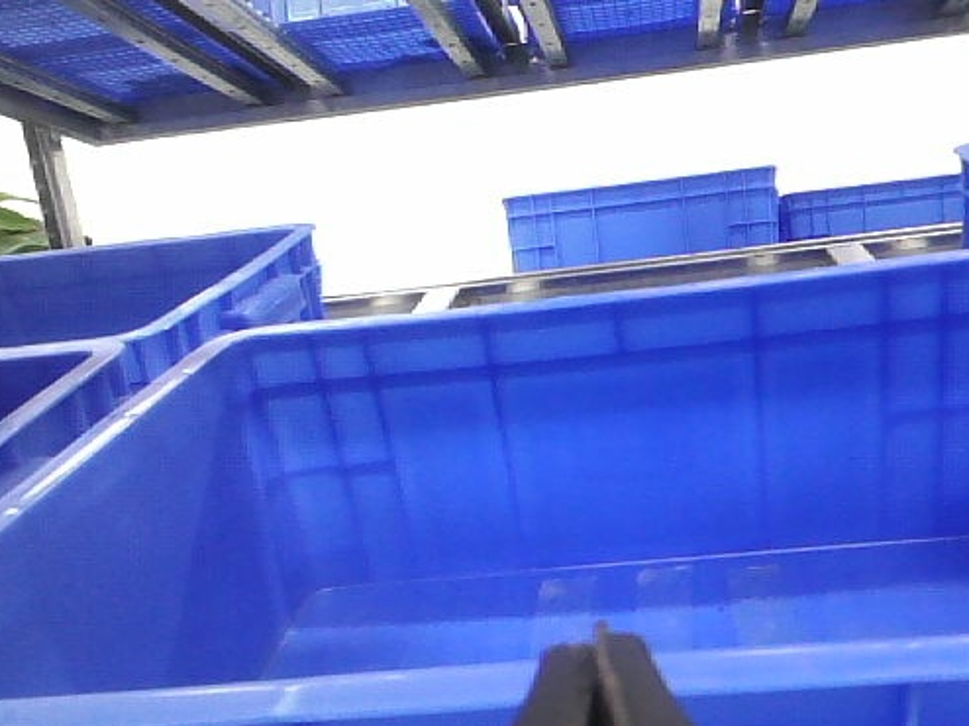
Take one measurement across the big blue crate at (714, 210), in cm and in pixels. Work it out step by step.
Real size: about 42.7 cm
Edges: (510, 236), (777, 204)
Apparent size = sqrt((777 - 510)^2 + (236 - 204)^2) = 269 px
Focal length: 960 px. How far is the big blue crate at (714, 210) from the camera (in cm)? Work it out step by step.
Distance = focal length * real size / apparent size = 960 * 42.7 / 269 = 152.4 cm
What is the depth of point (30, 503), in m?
0.347
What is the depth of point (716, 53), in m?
2.093
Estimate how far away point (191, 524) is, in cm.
44.9
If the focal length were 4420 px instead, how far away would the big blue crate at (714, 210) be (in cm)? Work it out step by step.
Distance = focal length * real size / apparent size = 4420 * 42.7 / 269 = 701.6 cm
